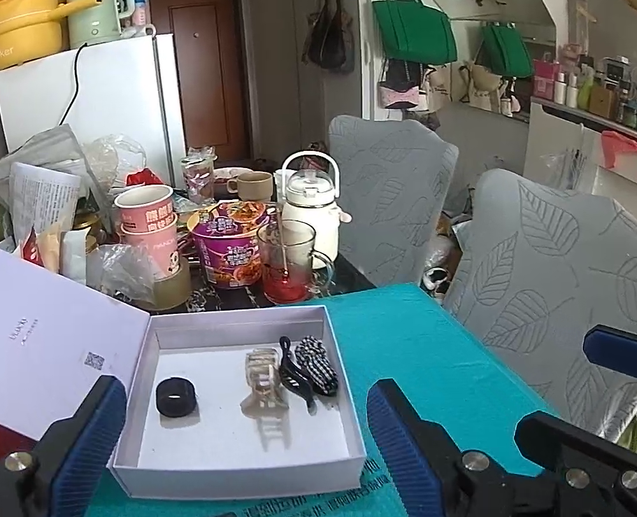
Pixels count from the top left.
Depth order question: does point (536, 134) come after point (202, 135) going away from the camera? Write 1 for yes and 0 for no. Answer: 0
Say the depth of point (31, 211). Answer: ~1.6 ft
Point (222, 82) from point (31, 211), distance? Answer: ~11.8 ft
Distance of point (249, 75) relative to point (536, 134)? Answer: ~9.6 ft
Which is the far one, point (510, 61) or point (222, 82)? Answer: point (222, 82)
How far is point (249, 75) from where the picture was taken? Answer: ~11.6 ft
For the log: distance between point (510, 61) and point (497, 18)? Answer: ~1.3 ft
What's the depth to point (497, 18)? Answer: ~6.7 ft
